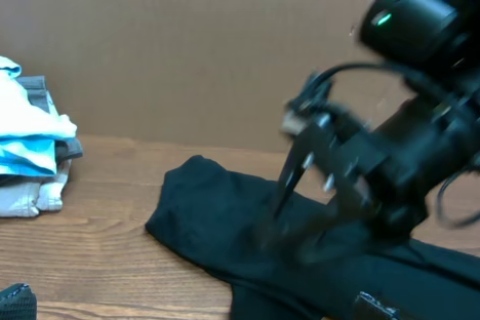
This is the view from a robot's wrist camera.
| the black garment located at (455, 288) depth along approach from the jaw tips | 20cm |
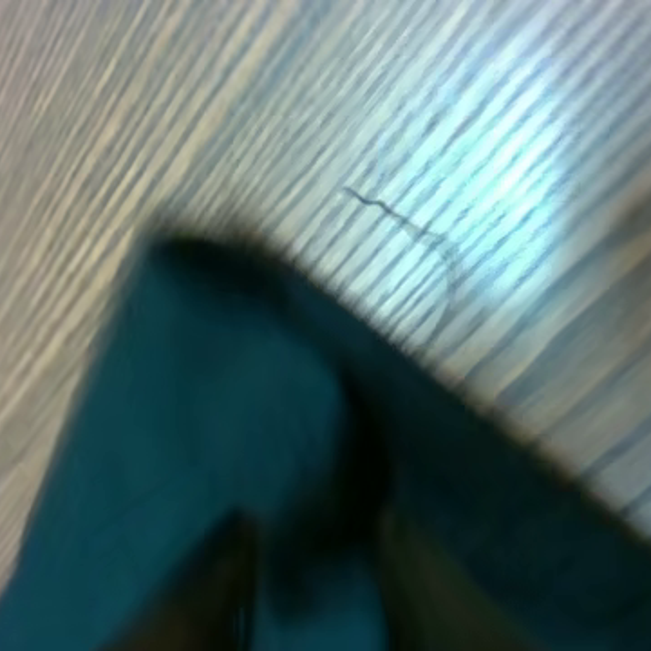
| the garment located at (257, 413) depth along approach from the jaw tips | 6cm |
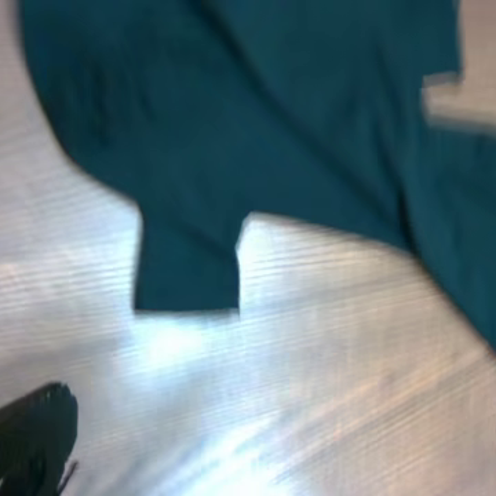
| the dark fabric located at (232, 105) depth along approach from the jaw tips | 35cm |
